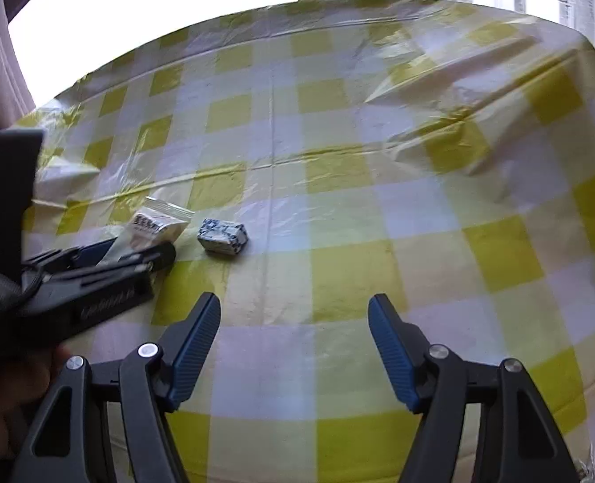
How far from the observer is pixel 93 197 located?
284mm

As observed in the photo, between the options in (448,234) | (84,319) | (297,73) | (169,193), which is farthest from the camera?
(297,73)

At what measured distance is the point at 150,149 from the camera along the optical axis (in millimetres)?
296

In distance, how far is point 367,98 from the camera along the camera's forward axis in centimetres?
26.6

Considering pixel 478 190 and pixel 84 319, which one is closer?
pixel 84 319

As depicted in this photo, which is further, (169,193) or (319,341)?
(169,193)

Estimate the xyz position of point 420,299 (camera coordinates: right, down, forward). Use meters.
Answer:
(0.073, 0.035, 0.149)

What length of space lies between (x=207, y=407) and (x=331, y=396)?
0.223ft

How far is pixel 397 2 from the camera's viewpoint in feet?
0.964

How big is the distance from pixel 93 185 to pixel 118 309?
0.290 meters

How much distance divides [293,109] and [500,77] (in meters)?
0.221

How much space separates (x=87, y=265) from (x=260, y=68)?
30.8cm

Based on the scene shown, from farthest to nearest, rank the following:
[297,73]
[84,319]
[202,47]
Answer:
[202,47] > [297,73] > [84,319]

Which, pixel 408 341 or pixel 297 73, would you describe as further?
pixel 297 73

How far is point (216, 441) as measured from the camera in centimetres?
11.3

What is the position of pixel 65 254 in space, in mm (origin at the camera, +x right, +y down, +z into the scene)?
(-179, 13, 155)

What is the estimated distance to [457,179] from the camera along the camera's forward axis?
0.639 ft

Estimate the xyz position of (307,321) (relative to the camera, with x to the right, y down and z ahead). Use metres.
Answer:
(0.006, 0.046, 0.154)

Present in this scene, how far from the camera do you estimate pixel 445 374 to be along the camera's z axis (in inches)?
2.52

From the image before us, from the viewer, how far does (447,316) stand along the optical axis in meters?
0.139

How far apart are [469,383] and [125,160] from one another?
0.399 meters

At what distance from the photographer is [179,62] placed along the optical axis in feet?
1.095

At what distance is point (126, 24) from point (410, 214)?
769mm
